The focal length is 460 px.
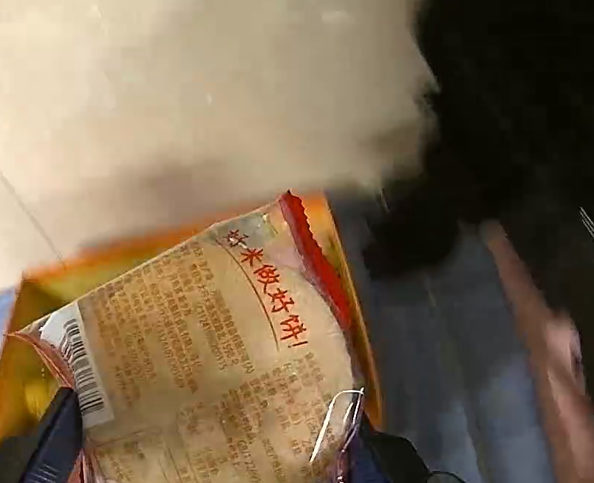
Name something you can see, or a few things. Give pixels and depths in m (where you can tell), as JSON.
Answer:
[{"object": "orange box", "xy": [333, 249]}, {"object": "tablecloth", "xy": [426, 366], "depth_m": 0.378}]

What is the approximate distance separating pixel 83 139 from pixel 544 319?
1.554ft

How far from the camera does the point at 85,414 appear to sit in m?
0.104

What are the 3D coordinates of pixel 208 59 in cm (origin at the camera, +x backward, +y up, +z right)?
(-37.9, 16.3, -7.3)

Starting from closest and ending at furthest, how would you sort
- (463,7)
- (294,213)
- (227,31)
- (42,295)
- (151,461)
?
(151,461) < (294,213) < (463,7) < (227,31) < (42,295)

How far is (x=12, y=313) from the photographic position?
0.392 m

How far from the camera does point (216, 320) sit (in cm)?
11.2

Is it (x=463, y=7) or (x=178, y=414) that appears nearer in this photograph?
(x=178, y=414)

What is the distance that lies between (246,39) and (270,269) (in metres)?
0.317

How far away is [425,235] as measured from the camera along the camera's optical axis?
17.23 inches

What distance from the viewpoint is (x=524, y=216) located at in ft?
1.300

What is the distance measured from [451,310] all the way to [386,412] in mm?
117

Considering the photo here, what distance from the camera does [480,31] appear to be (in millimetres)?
310

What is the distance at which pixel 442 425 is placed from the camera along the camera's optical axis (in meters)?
0.338

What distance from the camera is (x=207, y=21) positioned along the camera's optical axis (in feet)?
1.163

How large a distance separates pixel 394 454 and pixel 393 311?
341mm

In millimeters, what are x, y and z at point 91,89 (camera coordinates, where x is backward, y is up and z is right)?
(-373, 144, -183)

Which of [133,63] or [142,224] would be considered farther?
[142,224]
